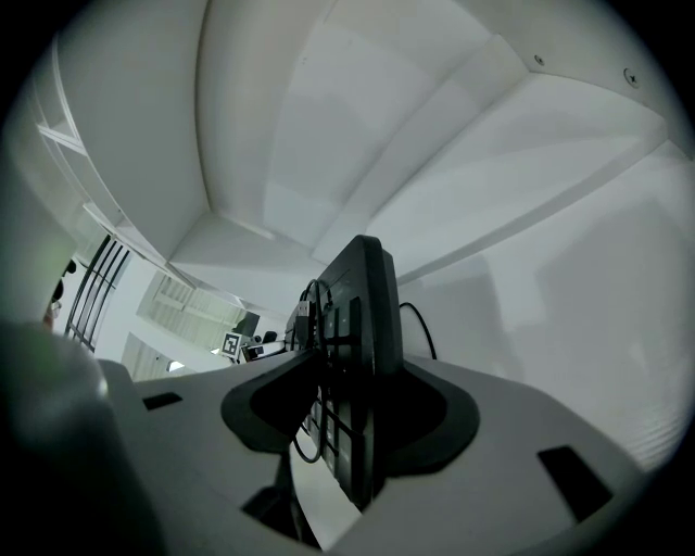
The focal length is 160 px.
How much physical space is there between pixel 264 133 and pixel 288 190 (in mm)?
142

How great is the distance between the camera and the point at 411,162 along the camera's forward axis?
226mm

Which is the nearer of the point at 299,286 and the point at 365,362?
the point at 365,362

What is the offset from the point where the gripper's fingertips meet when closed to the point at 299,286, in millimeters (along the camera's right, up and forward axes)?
(-154, 16, 422)

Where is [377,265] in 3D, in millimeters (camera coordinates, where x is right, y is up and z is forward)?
(16, 5, 88)

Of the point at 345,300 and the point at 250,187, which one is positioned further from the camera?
the point at 250,187

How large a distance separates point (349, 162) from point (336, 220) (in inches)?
6.10

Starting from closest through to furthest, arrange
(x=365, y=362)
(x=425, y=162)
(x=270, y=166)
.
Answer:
1. (x=365, y=362)
2. (x=425, y=162)
3. (x=270, y=166)

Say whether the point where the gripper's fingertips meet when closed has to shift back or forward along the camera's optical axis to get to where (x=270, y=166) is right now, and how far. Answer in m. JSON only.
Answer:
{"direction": "forward", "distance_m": 0.204}

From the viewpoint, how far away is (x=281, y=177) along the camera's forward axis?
331 mm

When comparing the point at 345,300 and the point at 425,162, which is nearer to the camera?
the point at 345,300

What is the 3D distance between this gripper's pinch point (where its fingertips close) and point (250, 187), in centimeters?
46.9

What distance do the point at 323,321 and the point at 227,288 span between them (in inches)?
18.31

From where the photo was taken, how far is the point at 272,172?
0.32 m

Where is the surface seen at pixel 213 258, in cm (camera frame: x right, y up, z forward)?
(-42.2, 5.0, 43.0)

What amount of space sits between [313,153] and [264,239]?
1.172 feet

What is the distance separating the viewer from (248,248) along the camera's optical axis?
1.613 feet

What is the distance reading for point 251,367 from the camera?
7.2cm

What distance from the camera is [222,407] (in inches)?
1.58

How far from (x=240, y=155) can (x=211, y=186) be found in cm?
19.9

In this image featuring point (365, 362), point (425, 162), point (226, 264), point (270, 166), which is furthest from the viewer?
point (226, 264)

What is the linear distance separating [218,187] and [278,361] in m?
0.56

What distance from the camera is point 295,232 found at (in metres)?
0.51

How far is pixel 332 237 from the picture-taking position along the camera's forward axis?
0.45 metres

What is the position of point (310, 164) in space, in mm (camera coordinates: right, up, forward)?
(-76, 223, 290)

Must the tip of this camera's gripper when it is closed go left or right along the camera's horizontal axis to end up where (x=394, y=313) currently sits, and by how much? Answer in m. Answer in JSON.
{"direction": "right", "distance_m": 0.031}

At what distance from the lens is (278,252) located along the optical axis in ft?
1.75
